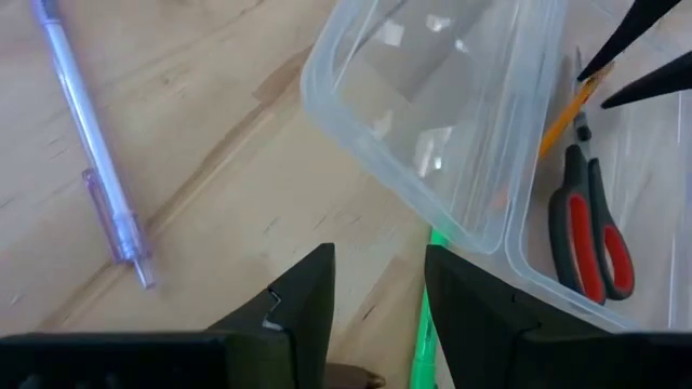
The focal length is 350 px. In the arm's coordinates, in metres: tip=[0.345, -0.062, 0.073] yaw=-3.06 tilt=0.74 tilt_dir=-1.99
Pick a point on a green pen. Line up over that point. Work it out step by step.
Green pen: pixel (425, 335)
Going straight down, the gripper lands at: (314, 274)
Gap right in the image ~ 0.058 m
Gap up in the image ~ -0.030 m
Image right, in the arm's axes = (cos(yaw), sin(yaw)) = (cos(-3.06), sin(-3.06)) = (-0.997, -0.082)
Image up, in the arm's axes = (-sin(yaw), cos(yaw)) = (0.082, -0.997)
Move = gap right * image right + gap up * image up = 0.058 * (-0.997, -0.082) + (-0.030) * (0.082, -0.997) = (-0.060, 0.025) m
Goal = tip + move = (0.345, -0.062) + (-0.060, 0.025) = (0.285, -0.037) m
Length of the move = sqrt((-0.060)**2 + 0.025**2) = 0.065 m
Already lined up (within 0.02 m)? 0.065 >= 0.02, so no
